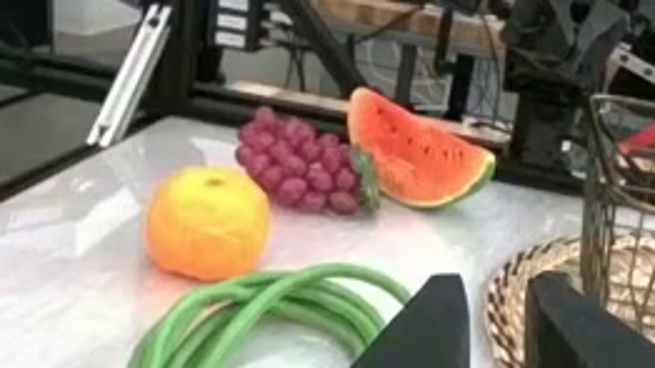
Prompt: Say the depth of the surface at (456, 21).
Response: 1700 millimetres.

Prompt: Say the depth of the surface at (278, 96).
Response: 914 millimetres.

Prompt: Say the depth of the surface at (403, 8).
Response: 1795 millimetres.

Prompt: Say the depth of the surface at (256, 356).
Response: 431 millimetres.

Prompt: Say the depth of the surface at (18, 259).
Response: 508 millimetres.

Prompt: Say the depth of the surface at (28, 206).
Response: 580 millimetres.

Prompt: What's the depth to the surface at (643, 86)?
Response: 570 millimetres.

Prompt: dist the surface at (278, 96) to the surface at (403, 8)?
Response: 954 millimetres.

